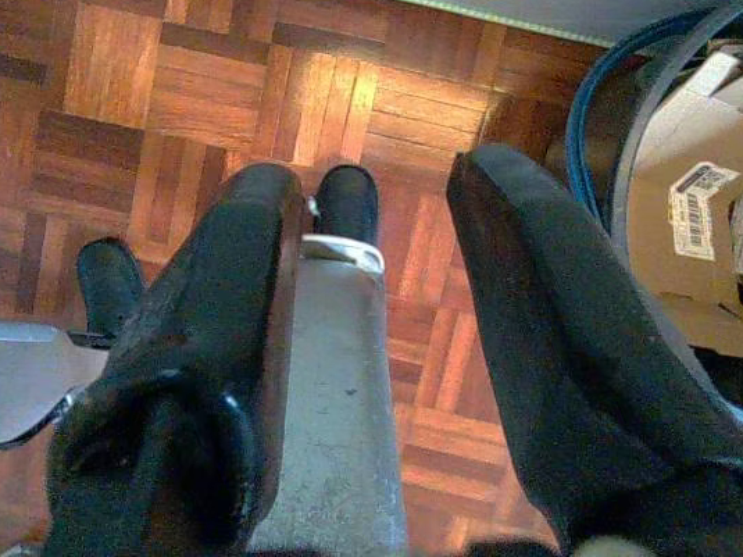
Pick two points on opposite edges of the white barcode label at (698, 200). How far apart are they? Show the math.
Real size ≈ 8.5 cm
Edges: (683, 254), (709, 163)
Apparent size = √((709 - 683)² + (254 - 163)²) = 95 px
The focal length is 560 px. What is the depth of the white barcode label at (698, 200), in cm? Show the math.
Depth = focal length · real size / apparent size = 560 · 8.5 / 95 = 50.1 cm
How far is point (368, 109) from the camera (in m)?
0.641
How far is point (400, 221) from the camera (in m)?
0.659
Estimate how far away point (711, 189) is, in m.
0.523
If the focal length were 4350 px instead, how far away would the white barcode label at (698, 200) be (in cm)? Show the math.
Depth = focal length · real size / apparent size = 4350 · 8.5 / 95 = 389.2 cm
